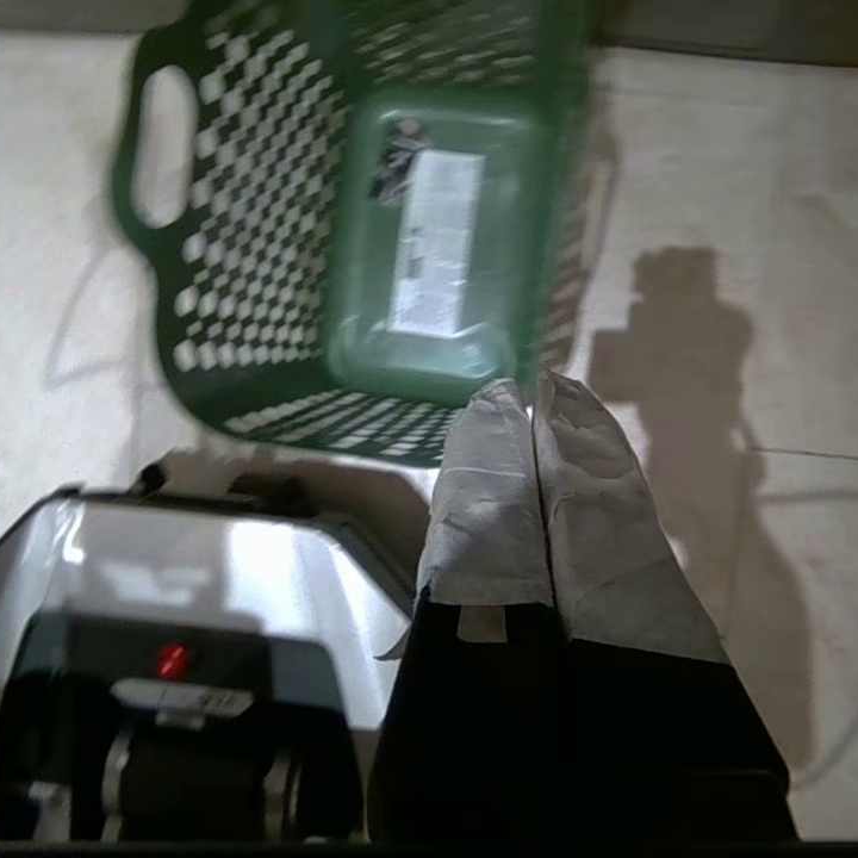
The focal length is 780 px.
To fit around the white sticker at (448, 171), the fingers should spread 7.5 centimetres.
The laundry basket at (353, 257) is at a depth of 81.3 centimetres.
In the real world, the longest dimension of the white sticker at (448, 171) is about 19.2 centimetres.
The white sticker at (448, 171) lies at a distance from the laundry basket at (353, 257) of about 13.4 centimetres.
